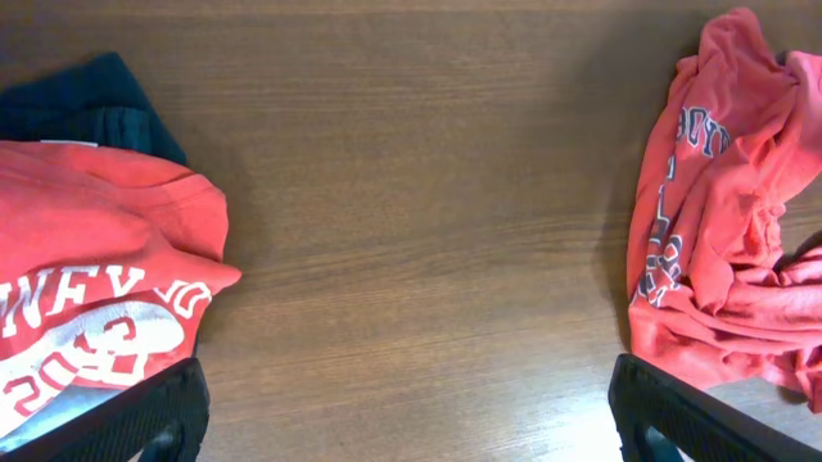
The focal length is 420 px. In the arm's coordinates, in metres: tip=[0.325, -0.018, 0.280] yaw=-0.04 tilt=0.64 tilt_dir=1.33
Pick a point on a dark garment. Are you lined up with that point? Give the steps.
Dark garment: pixel (111, 95)
Where the gripper would land, going straight down: (363, 322)
Gap right in the image ~ -0.221 m
Gap up in the image ~ 0.190 m
Image right, in the arm's axes = (cos(yaw), sin(yaw)) = (cos(-0.04), sin(-0.04)) = (0.999, -0.040)
Image up, in the arm's axes = (-sin(yaw), cos(yaw)) = (0.040, 0.999)
Move = gap right * image right + gap up * image up = -0.221 * (0.999, -0.040) + 0.190 * (0.040, 0.999) = (-0.213, 0.199) m
Goal = tip + move = (0.325, -0.018) + (-0.213, 0.199) = (0.112, 0.181) m
Length of the move = sqrt((-0.213)**2 + 0.199**2) = 0.291 m
Lined up (within 0.02 m)? 0.291 >= 0.02, so no
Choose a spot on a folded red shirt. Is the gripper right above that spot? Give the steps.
Folded red shirt: pixel (89, 282)
Where the gripper would land, going straight down: (363, 322)
Gap right in the image ~ -0.179 m
Gap up in the image ~ 0.029 m
Image right, in the arm's axes = (cos(yaw), sin(yaw)) = (cos(-0.04), sin(-0.04)) = (0.999, -0.040)
Image up, in the arm's axes = (-sin(yaw), cos(yaw)) = (0.040, 0.999)
Move = gap right * image right + gap up * image up = -0.179 * (0.999, -0.040) + 0.029 * (0.040, 0.999) = (-0.178, 0.036) m
Goal = tip + move = (0.325, -0.018) + (-0.178, 0.036) = (0.147, 0.018) m
Length of the move = sqrt((-0.178)**2 + 0.036**2) = 0.182 m
Lined up (within 0.02 m)? 0.182 >= 0.02, so no
